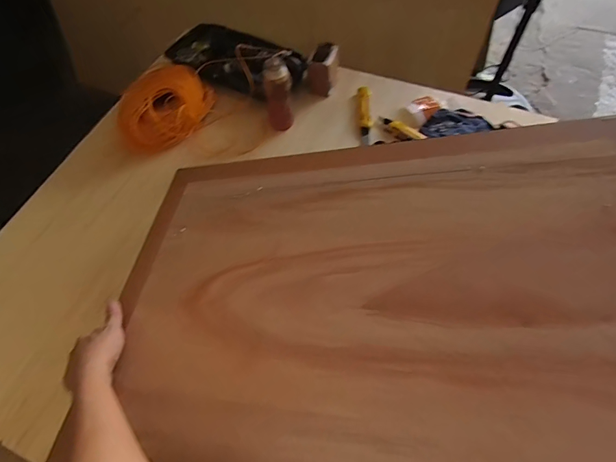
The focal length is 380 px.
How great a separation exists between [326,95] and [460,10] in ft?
1.89

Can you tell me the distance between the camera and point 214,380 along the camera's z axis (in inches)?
18.42

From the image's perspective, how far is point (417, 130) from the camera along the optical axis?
33.74 inches

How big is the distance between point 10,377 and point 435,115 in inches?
38.27

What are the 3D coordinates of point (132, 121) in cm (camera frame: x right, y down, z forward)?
(-37.6, -23.6, 81.4)

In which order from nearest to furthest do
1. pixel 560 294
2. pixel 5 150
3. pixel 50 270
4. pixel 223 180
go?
pixel 560 294 → pixel 223 180 → pixel 50 270 → pixel 5 150

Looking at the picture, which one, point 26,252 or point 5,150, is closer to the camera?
point 26,252

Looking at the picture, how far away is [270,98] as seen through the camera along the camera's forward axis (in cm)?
80.9

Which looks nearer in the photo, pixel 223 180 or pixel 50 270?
pixel 223 180

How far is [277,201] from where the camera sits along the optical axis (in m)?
0.60

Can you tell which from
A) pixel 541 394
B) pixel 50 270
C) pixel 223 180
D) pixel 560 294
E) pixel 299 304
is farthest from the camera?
pixel 50 270

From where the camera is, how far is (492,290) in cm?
43.0

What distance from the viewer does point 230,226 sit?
604 mm

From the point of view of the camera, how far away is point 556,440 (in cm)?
33.4

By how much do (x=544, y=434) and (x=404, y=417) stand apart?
0.401 ft

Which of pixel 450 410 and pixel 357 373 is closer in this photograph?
pixel 450 410

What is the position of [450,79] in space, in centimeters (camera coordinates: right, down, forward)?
(53.7, -57.3, 143.2)

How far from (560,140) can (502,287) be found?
22.4cm

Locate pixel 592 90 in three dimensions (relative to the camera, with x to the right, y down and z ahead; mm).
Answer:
(1440, -710, 1914)

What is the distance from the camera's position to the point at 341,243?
518 millimetres

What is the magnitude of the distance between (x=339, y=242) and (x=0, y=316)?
651 millimetres

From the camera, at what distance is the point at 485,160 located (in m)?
0.52

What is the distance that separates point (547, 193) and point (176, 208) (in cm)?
56.0
